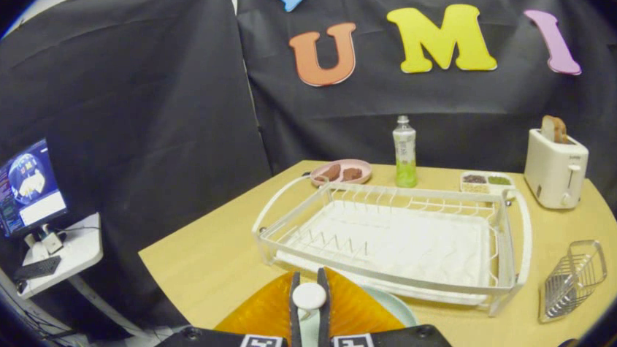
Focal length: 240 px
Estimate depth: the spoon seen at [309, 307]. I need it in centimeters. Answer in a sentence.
The spoon seen at [309, 307] appears at a camera distance of 9.1 cm.

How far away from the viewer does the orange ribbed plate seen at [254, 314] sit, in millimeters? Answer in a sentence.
The orange ribbed plate seen at [254, 314] sits 83 mm from the camera.

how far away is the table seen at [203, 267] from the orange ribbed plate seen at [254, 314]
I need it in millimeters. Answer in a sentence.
The distance from the orange ribbed plate seen at [254, 314] to the table seen at [203, 267] is 407 mm.

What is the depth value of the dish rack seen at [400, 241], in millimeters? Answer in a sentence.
The distance between the lens and the dish rack seen at [400, 241] is 376 mm.

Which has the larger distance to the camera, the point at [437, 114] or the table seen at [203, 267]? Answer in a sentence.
Given the point at [437, 114] and the table seen at [203, 267], the farther one from the lens is the point at [437, 114].

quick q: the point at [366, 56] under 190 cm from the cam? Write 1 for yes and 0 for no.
1

